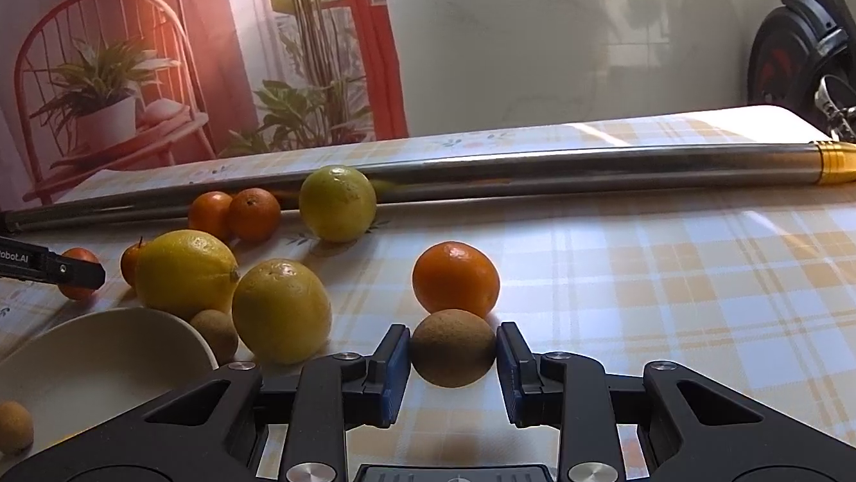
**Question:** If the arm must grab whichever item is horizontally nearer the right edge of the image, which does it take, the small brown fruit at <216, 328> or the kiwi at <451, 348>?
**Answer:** the kiwi

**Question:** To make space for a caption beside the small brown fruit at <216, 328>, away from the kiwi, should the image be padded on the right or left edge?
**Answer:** left

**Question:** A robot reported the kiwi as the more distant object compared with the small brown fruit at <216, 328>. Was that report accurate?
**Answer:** no

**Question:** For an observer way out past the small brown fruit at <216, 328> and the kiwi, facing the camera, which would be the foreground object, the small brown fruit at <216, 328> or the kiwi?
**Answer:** the small brown fruit

